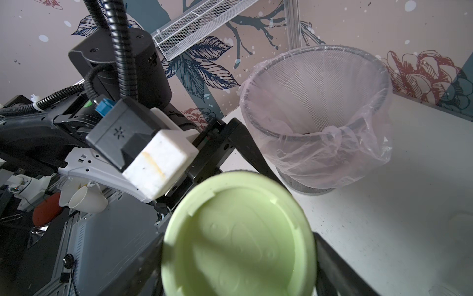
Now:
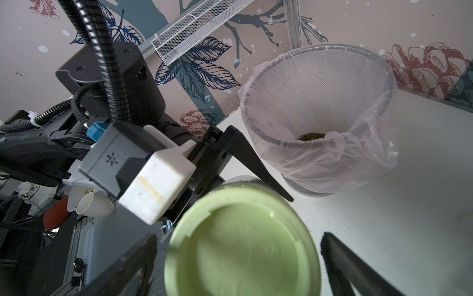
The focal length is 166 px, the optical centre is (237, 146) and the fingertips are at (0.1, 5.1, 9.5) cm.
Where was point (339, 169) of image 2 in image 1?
[335, 165]
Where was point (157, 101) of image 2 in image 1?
[164, 90]
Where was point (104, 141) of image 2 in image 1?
[113, 115]
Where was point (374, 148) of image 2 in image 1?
[369, 143]
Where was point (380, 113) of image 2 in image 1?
[376, 109]
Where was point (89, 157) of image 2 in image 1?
[97, 129]
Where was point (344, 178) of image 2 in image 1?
[340, 173]
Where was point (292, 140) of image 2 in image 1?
[290, 134]
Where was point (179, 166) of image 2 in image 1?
[183, 147]
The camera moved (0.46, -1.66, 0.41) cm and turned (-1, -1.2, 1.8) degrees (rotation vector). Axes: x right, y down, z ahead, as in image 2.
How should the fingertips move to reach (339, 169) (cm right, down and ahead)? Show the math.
Match in image 1: (335, 165)
Lens distortion: small
With the camera's turn undone = (335, 165) rotated by (1, 1.2, -1.8) degrees = (340, 159)
Parallax in y = 159 - 169 = -10 px
Pixels from centre = 159 - 146 = 13 px
Depth = (focal length * move down - pixels from centre * move ahead) / parallax = (166 * (-1.66) - 13 * 0.41) / (-10) = (-275.56 - 5.33) / (-10) = -280.89 / (-10) = 28.1 cm
Right of the camera ≈ 17.3 cm
Down from the camera ≈ 3.7 cm
Offset = (right, down, depth) - fingertips = (17.3, 3.7, 28.1) - (0.1, 5.1, 9.5) = (17.2, -1.4, 18.6) cm
Is that point where the fingertips would close? no
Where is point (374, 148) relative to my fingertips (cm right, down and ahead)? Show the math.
Match in image 1: (369, 143)
Lens distortion: small
With the camera's turn undone = (369, 143) rotated by (1, 1.2, -1.8) degrees = (375, 136)
Parallax in y = 136 - 148 = -12 px
Pixels from centre = 136 - 146 = -10 px
Depth = (focal length * move down - pixels from centre * move ahead) / parallax = (166 * (-1.66) - (-10) * 0.41) / (-12) = (-275.56 - (-4.1)) / (-12) = -271.46 / (-12) = 22.6 cm
Right of the camera = (x - centre x) * depth / focal length = (374 - 237) * 22.6 / 166 = 18.7 cm
Down from the camera = (y - centre y) * depth / focal length = (148 - 146) * 22.6 / 166 = 0.3 cm
Offset = (right, down, depth) - fingertips = (18.7, 0.3, 22.6) - (0.1, 5.1, 9.5) = (18.6, -4.8, 13.1) cm
Is that point where the fingertips would close? no
